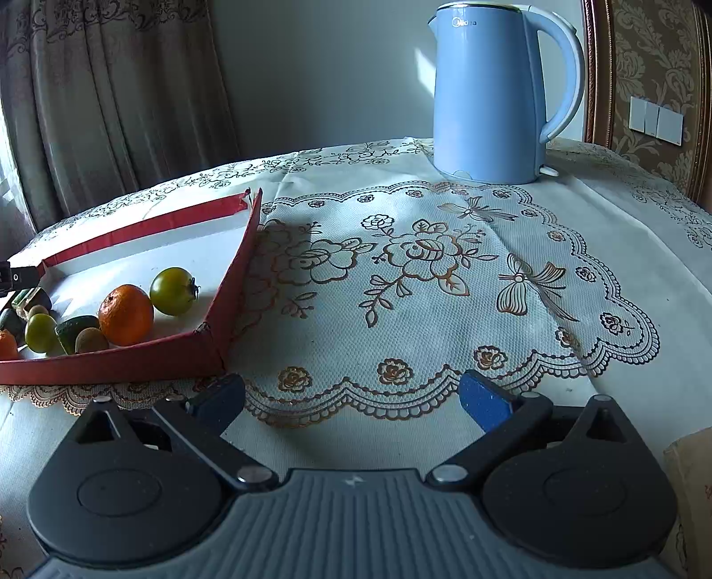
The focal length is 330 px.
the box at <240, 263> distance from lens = 21.9cm
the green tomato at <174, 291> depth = 20.3cm
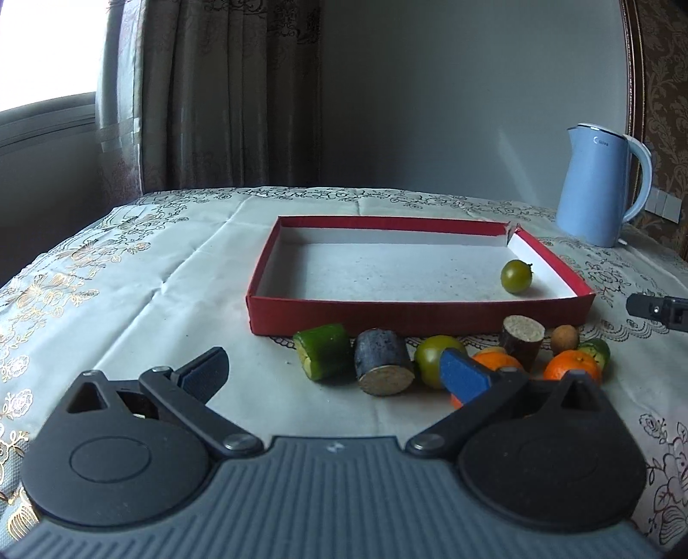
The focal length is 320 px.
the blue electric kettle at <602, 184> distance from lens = 42.8cm
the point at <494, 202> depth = 65.3cm
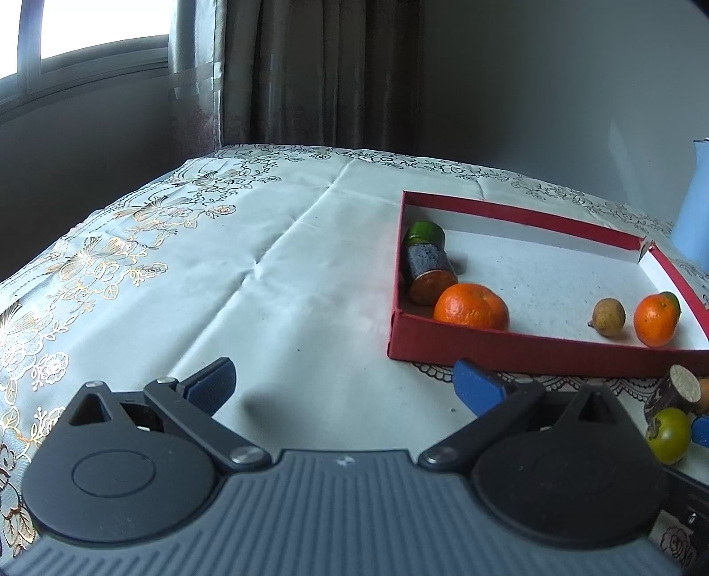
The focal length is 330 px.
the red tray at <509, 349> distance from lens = 15.7cm
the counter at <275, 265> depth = 25.1cm
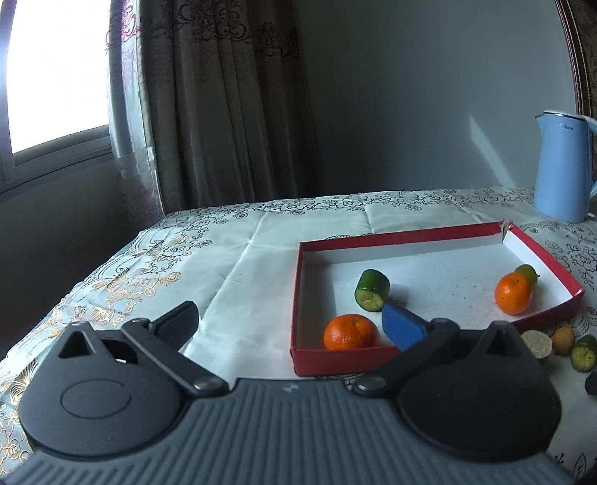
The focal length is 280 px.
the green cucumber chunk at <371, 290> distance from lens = 25.0cm
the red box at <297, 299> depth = 25.9cm
